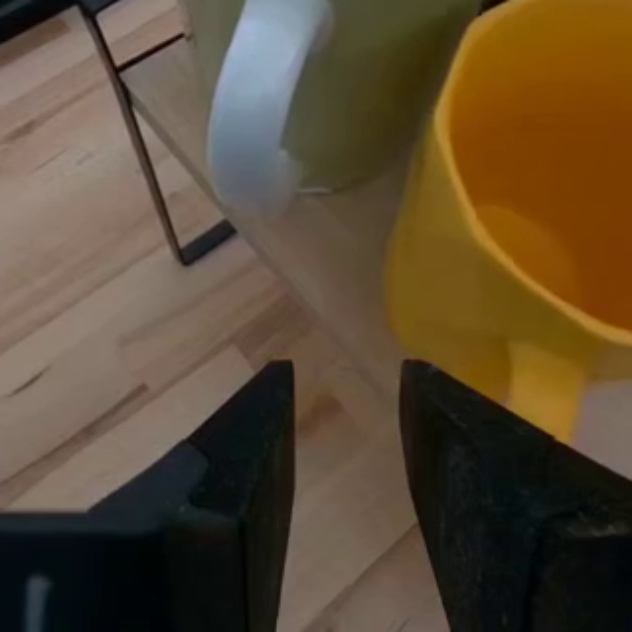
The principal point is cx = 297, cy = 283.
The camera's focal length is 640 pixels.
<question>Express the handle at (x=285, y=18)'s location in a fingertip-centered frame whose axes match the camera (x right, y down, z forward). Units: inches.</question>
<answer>-0.5, -2.8, 0.7</answer>
